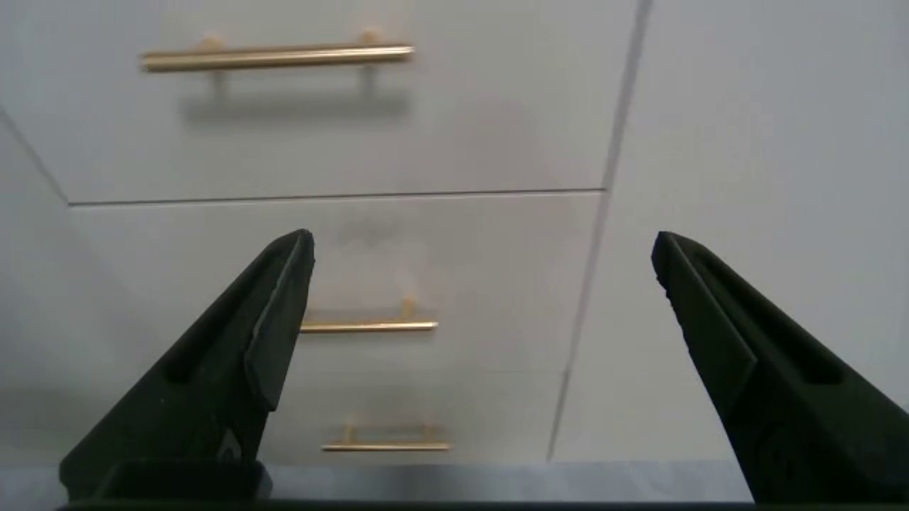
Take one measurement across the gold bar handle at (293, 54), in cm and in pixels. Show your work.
Actual size ≈ 14.0 cm
Endpoints: (141, 61), (413, 50)
Size in pixels = √((413 − 141)² + (61 − 50)²) = 272 px
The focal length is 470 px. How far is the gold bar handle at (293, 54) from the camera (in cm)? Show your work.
Depth = focal length × actual size ÷ size in pixels = 470 × 14.0 ÷ 272 = 24.2 cm
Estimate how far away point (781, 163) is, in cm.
30.7
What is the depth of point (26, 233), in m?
0.352
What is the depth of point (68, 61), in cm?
26.2
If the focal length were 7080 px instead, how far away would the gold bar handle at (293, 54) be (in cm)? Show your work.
Depth = focal length × actual size ÷ size in pixels = 7080 × 14.0 ÷ 272 = 364.4 cm
